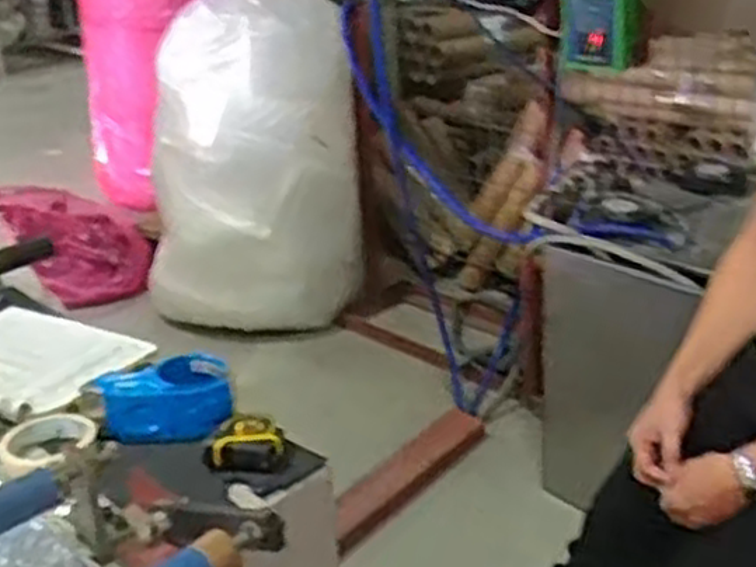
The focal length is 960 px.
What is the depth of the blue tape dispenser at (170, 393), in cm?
105.4
